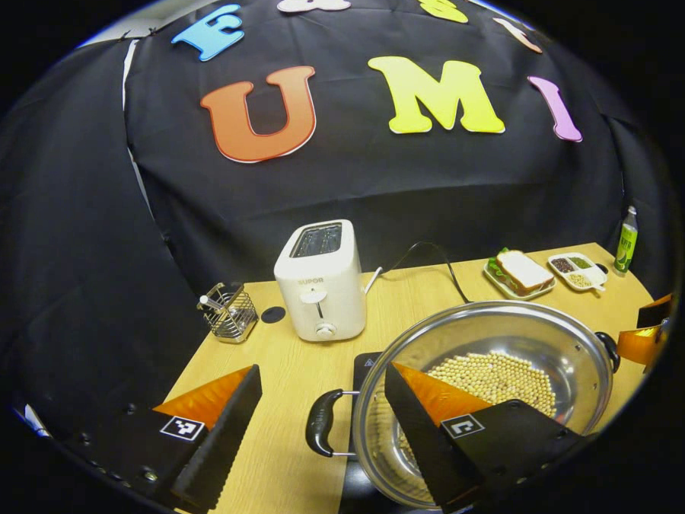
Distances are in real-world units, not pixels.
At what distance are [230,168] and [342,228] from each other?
0.344 meters

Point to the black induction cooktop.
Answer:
[367,362]

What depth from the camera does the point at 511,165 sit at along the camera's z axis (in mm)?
508

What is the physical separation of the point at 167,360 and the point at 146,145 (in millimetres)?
726

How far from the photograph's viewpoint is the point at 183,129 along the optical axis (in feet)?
1.508

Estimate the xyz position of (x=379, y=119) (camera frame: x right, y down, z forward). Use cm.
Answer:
(9.3, -37.2, 48.8)

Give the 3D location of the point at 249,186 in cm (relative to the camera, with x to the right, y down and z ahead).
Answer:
(-22.6, -19.8, 54.4)

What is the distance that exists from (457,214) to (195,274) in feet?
2.497

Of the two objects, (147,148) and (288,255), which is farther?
(147,148)

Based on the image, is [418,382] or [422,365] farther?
[422,365]

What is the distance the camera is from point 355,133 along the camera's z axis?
19.80 inches

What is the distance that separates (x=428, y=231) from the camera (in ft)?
1.962

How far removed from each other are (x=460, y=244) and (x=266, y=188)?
0.532 meters

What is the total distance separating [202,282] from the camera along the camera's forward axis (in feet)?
2.130

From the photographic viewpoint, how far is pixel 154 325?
496 millimetres

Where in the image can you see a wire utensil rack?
(228, 312)

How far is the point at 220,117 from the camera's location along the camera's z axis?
0.461m

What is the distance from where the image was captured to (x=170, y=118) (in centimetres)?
43.7

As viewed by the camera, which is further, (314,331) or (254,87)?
(254,87)

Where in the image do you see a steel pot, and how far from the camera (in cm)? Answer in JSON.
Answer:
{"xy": [527, 331], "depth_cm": 21.9}

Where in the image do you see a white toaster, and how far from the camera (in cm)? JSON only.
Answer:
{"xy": [321, 282], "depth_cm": 31.2}
